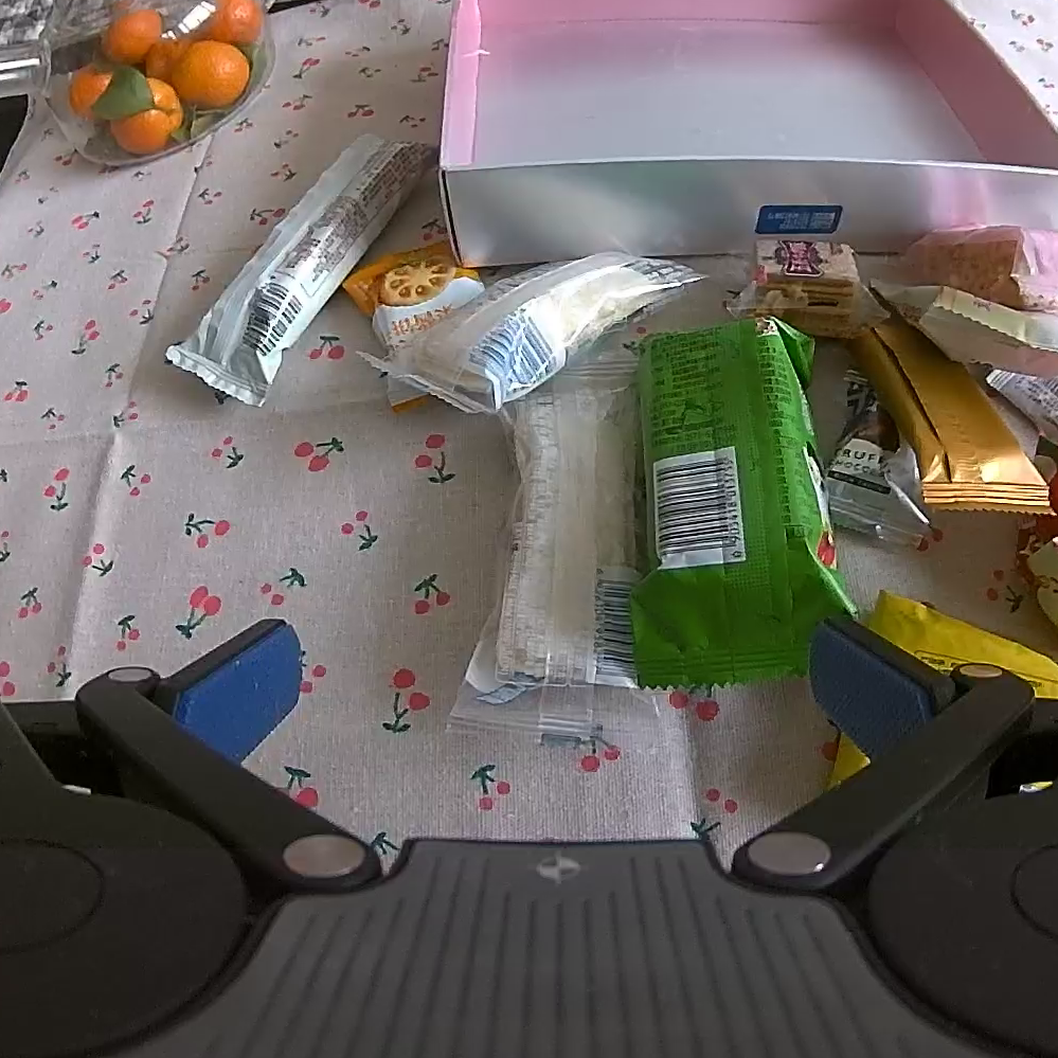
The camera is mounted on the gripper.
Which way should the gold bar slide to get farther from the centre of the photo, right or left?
right
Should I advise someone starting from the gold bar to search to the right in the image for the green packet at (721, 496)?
no
